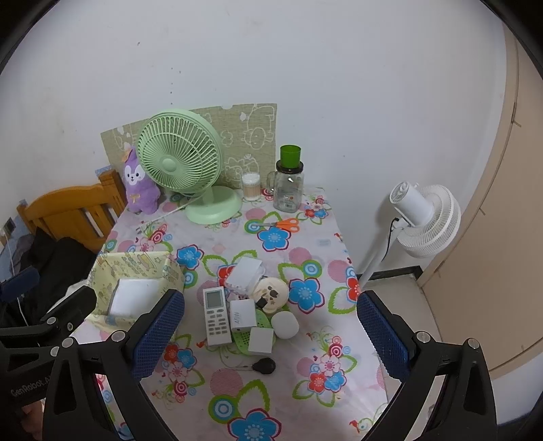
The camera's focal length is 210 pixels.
[request] So which is further, the spot at column 401, row 256 or the spot at column 195, row 145?
[reply] The spot at column 401, row 256, it's more distant.
[request] The spot at column 352, row 297 nearer to the lens than the spot at column 344, row 150? Yes or no?
[reply] Yes.
[request] Estimate the camera's range to the spot at column 117, row 94. (in cm) Roughly is fine.
[reply] It's 40 cm away.
[request] Say whether the spot at column 301, row 291 is located less than 70 cm from the camera that shot this. Yes or no?
[reply] Yes.
[request] Tell me the distance from the camera to the spot at column 323, row 381. (in cm) Roughly is fine.
[reply] That's 29 cm.
[request] What is the distance between the spot at column 117, row 94 and the spot at column 344, row 150, measured point to point (cm)? Roughly is fine.
[reply] I'd say 76 cm.
[request] Please give distance of the spot at column 352, row 297 from the spot at column 195, row 145. (in cm) Roughly is fine.
[reply] About 45 cm apart.
